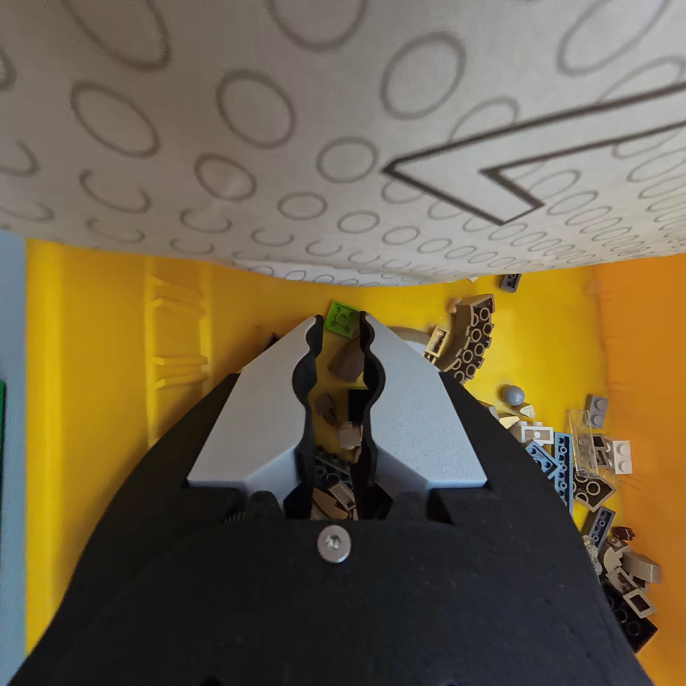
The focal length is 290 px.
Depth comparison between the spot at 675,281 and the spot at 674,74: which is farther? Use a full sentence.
Out of the spot at 675,281 and the spot at 674,74, the one further from the camera is the spot at 675,281.
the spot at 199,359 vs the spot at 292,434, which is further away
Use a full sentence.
Out of the spot at 199,359 and the spot at 292,434, the one further from the camera is the spot at 199,359.
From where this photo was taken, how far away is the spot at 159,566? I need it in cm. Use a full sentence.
The spot at 159,566 sits 4.8 cm from the camera.
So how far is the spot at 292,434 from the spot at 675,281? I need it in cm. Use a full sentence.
The actual distance between the spot at 292,434 and the spot at 675,281 is close to 16.5 cm.
